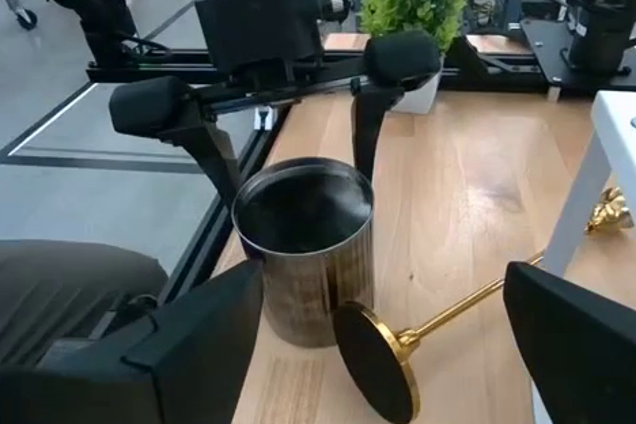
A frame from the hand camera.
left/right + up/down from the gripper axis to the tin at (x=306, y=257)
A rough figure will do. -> Shift 3 centimetres left and 4 centimetres down.
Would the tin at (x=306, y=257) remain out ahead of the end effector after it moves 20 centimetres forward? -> No.
